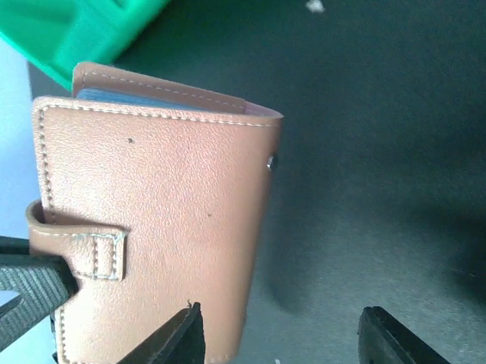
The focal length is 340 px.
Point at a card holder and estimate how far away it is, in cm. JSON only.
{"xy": [150, 206], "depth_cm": 11.4}
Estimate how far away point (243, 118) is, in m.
0.11
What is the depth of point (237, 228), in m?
0.12
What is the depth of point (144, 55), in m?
0.24
